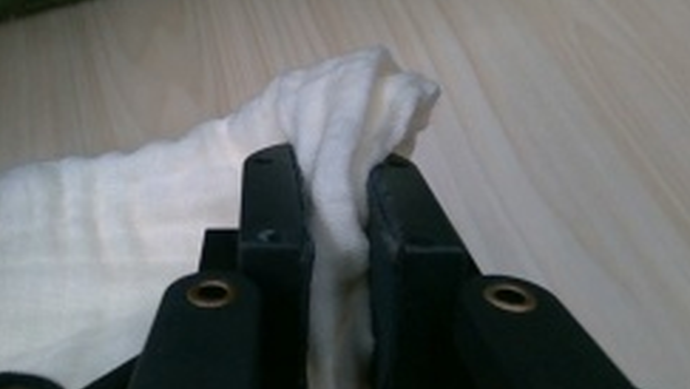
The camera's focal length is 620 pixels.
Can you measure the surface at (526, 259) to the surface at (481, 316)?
15.6 centimeters
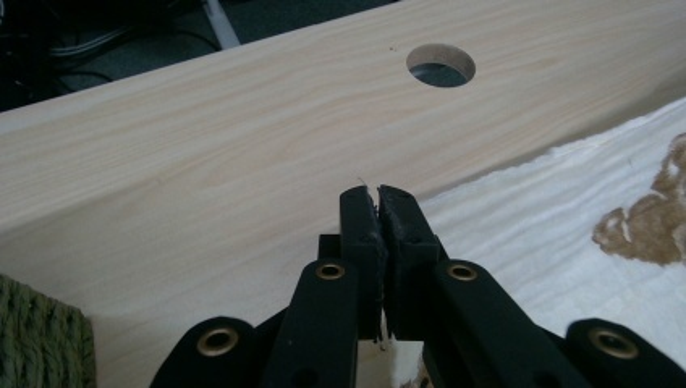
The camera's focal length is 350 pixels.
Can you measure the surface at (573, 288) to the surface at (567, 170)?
7.3 centimeters
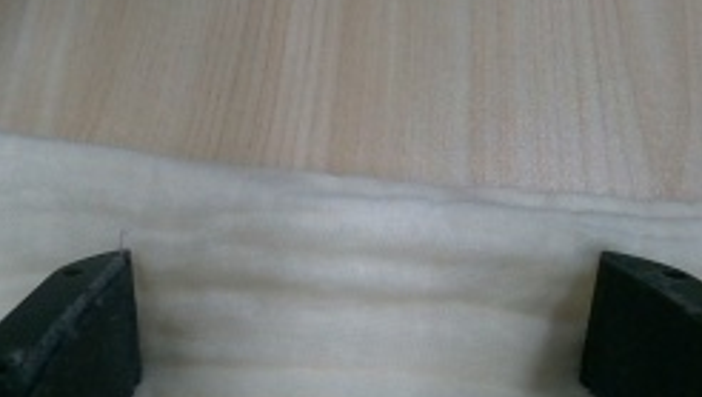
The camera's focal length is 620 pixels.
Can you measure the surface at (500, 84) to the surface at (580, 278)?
5.3 centimeters
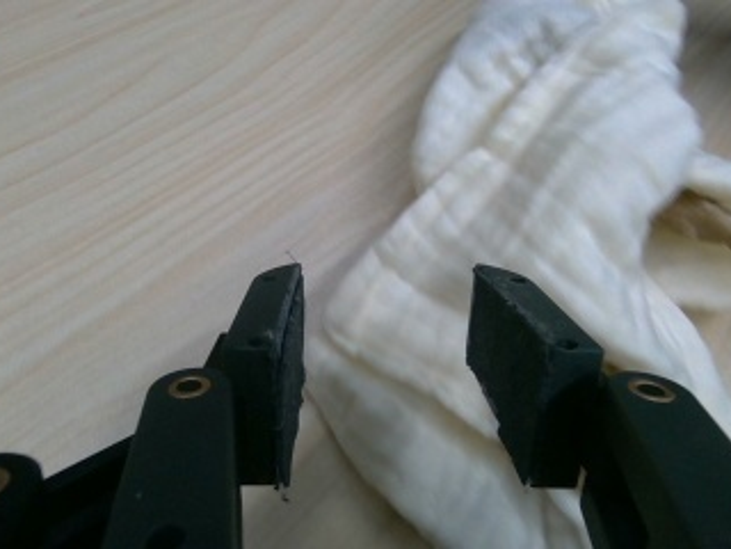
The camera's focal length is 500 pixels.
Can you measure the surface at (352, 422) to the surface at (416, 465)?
1.8 centimeters
